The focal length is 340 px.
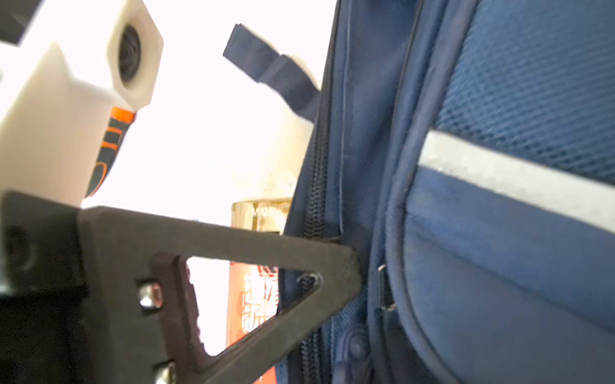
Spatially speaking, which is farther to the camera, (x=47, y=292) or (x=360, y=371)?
(x=360, y=371)

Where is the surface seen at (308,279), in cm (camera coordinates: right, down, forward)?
(0.1, 2.8, 11.2)

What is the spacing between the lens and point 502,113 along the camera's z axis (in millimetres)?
72

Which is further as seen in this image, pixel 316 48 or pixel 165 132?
pixel 165 132

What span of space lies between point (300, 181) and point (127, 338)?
0.237 ft

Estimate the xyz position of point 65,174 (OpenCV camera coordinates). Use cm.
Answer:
(-7.5, -0.4, 11.4)

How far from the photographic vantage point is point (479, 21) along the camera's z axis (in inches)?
3.10

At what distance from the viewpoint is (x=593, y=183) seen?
6.2cm

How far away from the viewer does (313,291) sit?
105 millimetres

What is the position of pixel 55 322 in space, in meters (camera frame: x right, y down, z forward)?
(-0.058, 0.029, 0.081)

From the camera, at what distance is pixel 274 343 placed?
0.322 feet

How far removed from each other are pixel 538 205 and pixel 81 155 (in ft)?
0.44

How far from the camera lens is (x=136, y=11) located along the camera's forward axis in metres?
0.12

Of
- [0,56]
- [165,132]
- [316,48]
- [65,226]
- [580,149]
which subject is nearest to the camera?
[580,149]

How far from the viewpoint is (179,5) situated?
0.31m

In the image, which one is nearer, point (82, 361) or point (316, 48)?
point (82, 361)

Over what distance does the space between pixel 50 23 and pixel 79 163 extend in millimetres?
38

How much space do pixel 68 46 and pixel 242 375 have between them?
10.2 cm

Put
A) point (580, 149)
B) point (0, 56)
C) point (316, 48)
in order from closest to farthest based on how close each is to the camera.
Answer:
point (580, 149), point (0, 56), point (316, 48)

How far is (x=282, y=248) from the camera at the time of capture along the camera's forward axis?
4.03 inches

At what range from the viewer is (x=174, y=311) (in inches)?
3.81

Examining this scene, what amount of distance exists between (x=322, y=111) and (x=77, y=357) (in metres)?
0.10

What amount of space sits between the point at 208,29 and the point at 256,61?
0.07 meters
